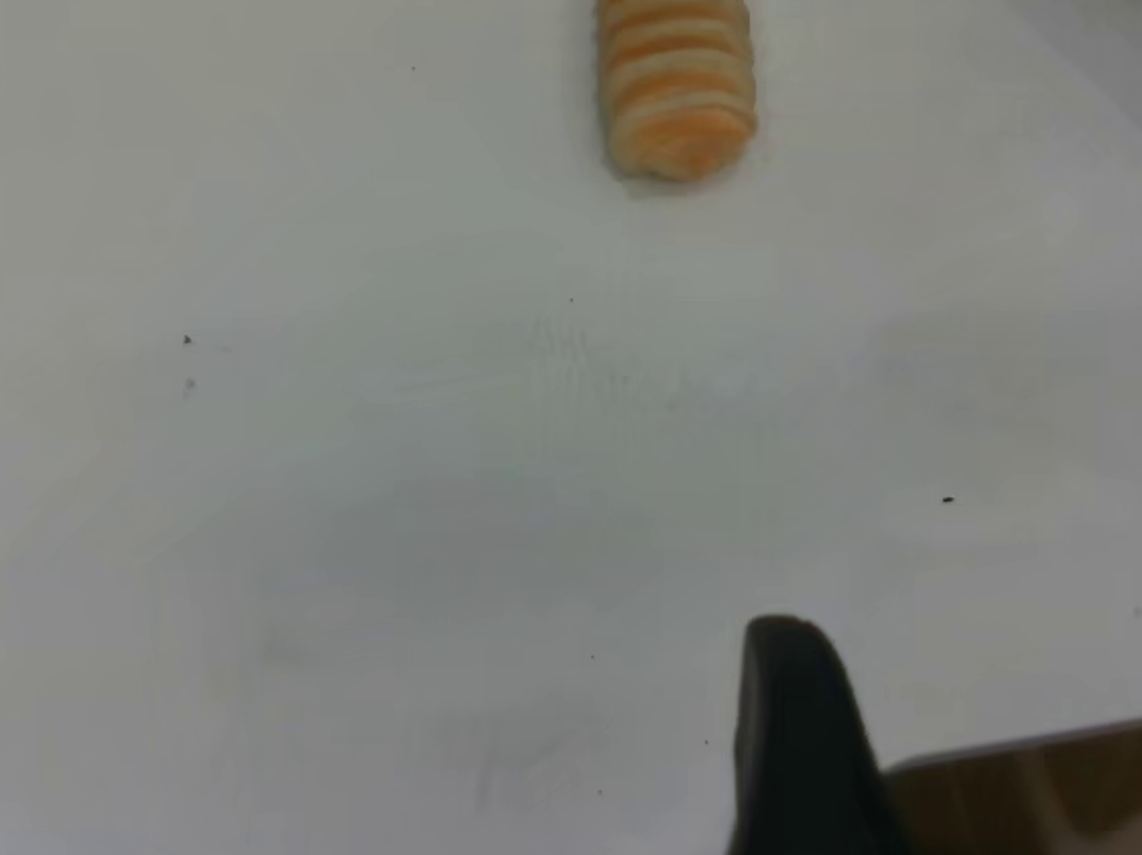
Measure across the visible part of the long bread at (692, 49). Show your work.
Actual size ≈ 6.5 cm
Endpoints: (599, 53), (753, 48)
Apparent size = √((753 - 599)² + (53 - 48)²) = 154 px
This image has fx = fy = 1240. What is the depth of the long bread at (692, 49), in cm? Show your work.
Depth = focal length × actual size / apparent size = 1240 × 6.5 / 154 = 52.3 cm
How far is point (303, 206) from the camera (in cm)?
53.1
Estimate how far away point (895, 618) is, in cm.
44.7
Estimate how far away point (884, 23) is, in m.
0.57
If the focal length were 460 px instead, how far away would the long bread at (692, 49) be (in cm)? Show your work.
Depth = focal length × actual size / apparent size = 460 × 6.5 / 154 = 19.4 cm
